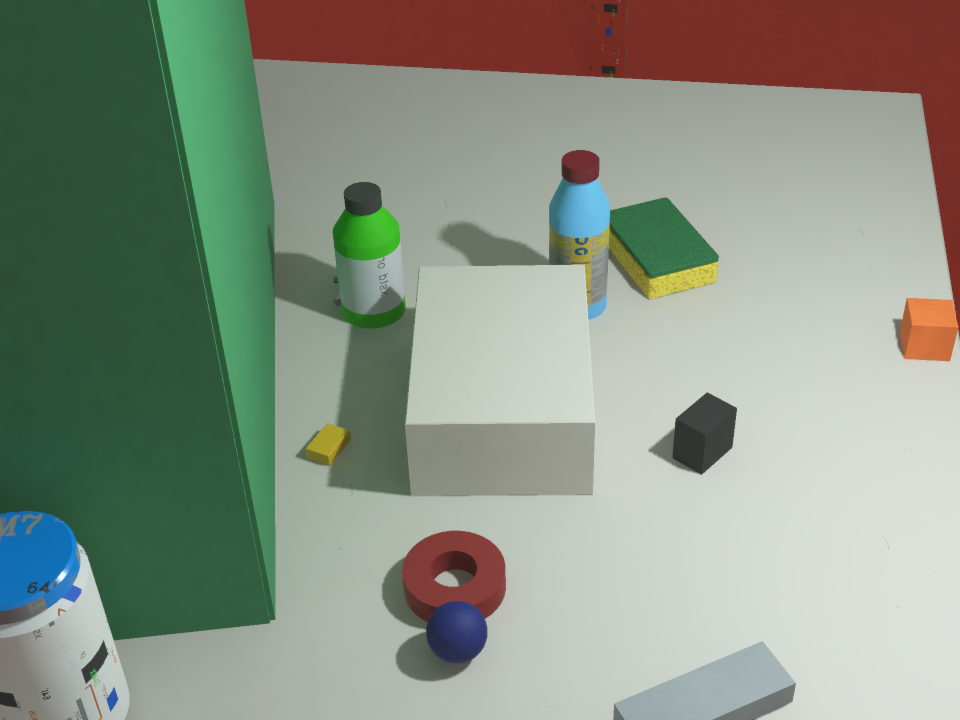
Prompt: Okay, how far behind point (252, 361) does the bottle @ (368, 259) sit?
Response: 179mm

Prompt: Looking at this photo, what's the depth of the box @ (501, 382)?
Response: 1001mm

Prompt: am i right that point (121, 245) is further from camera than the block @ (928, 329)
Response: no

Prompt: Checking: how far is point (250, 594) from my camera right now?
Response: 908mm

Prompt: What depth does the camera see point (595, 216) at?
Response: 1107mm

